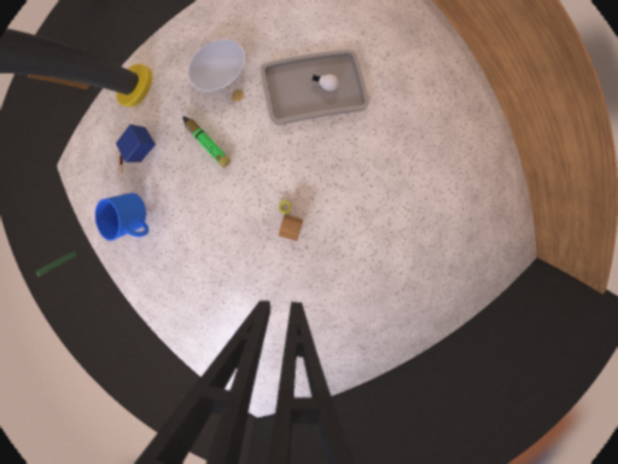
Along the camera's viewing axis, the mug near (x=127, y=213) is 302 millimetres out.
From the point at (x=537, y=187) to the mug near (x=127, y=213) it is 834 millimetres.
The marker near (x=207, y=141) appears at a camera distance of 313 millimetres.
